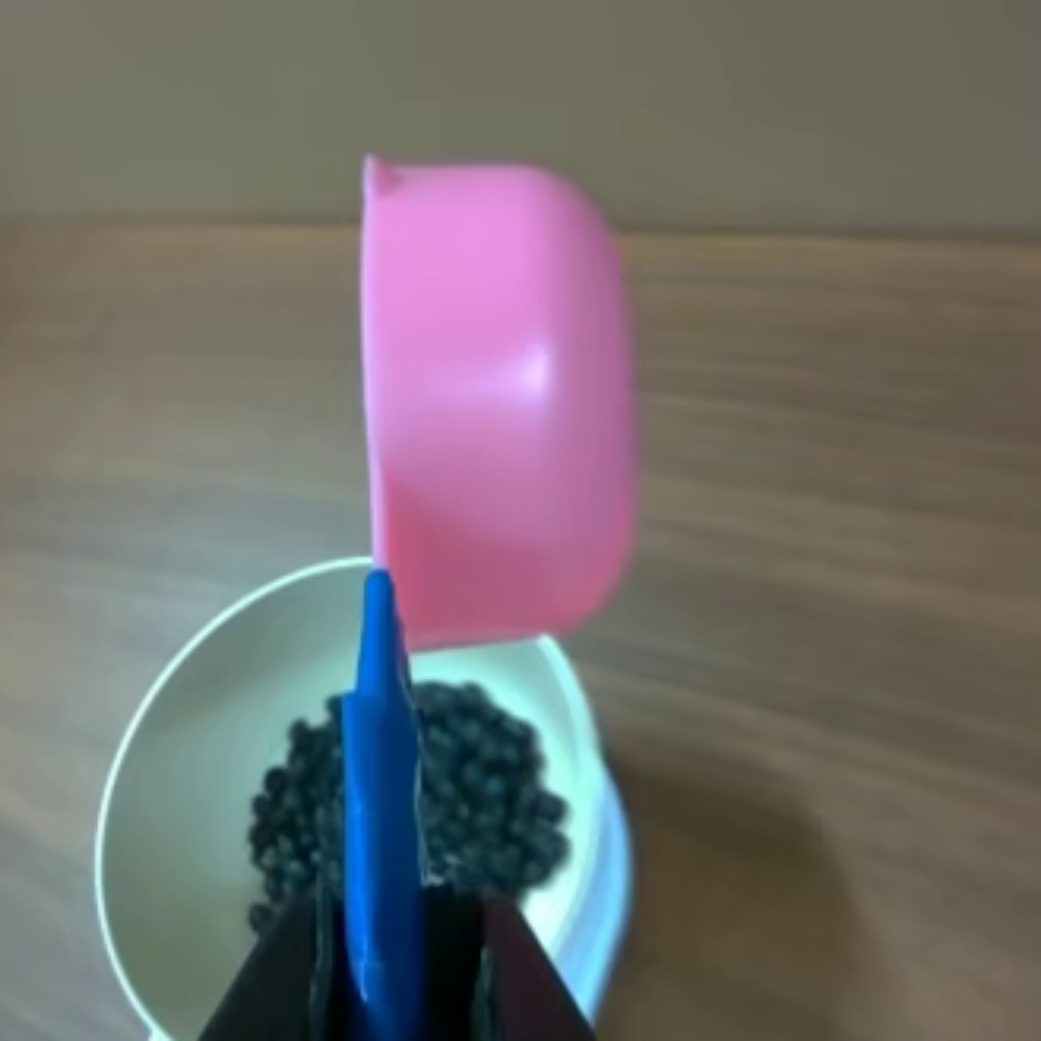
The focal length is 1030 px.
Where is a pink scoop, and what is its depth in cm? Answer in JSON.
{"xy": [498, 400], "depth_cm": 12.4}
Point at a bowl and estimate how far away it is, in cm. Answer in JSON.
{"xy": [251, 678], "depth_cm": 37.7}
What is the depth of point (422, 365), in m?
0.125
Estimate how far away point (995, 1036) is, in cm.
30.4
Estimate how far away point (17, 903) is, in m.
0.466
